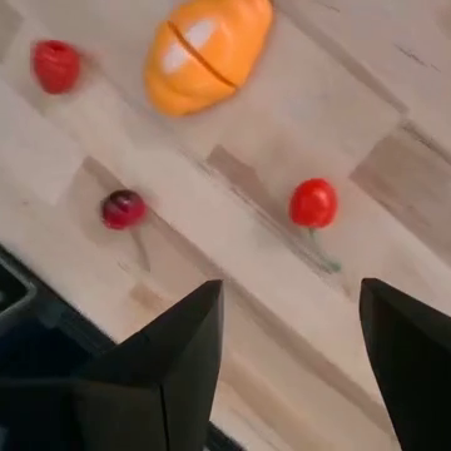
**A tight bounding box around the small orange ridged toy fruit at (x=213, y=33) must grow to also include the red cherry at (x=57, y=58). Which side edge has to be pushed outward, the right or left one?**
left

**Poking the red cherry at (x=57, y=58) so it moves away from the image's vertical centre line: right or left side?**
right

